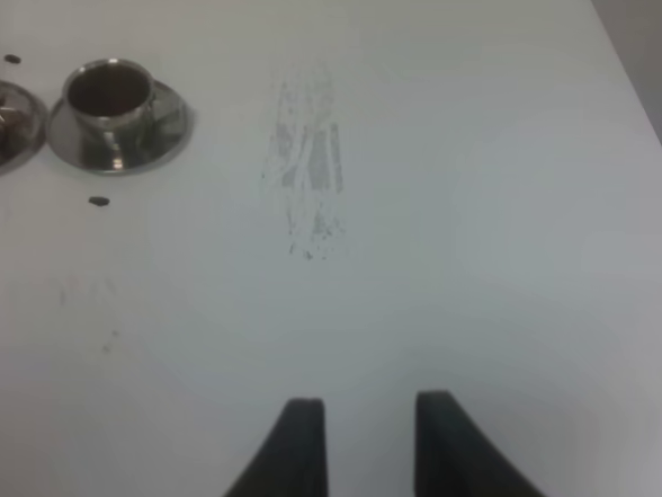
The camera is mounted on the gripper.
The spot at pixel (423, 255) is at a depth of 435 mm.
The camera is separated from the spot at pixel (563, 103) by 529 mm.
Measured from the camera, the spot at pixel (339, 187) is 465 mm away.
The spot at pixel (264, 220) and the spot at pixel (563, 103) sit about 257 mm from each other.
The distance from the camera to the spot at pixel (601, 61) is 562 mm.
